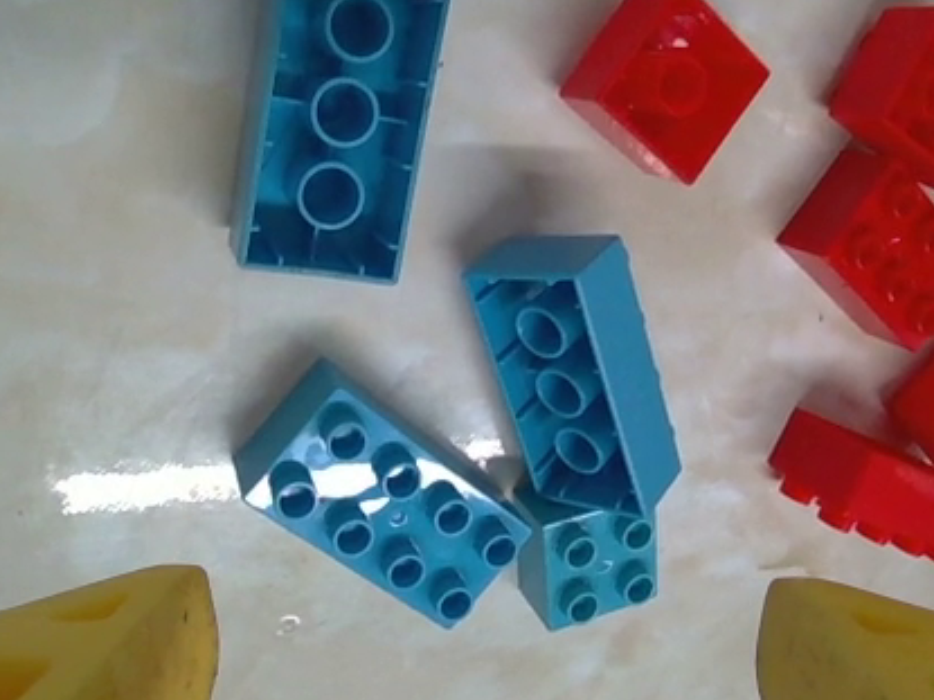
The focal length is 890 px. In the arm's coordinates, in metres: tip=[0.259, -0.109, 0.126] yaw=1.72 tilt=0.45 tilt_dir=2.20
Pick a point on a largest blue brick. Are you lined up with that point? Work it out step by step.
Largest blue brick: pixel (554, 298)
Where the gripper would land: (284, 328)
Gap right in the image: about 0.054 m
Gap up in the image: about 0.007 m
Image right, in the arm's axes = (cos(yaw), sin(yaw)) = (cos(1.72), sin(1.72)) = (-0.149, 0.989)
Image up, in the arm's axes = (-sin(yaw), cos(yaw)) = (-0.989, -0.149)
Move = gap right * image right + gap up * image up = 0.054 * (-0.149, 0.989) + 0.007 * (-0.989, -0.149) = (-0.015, 0.052) m
Target = tip + move = (0.259, -0.109) + (-0.015, 0.052) = (0.244, -0.057) m
Distance to move = sqrt((-0.015)^2 + 0.052^2) = 0.054 m
Lined up (within 0.02 m)? 0.054 >= 0.02, so no
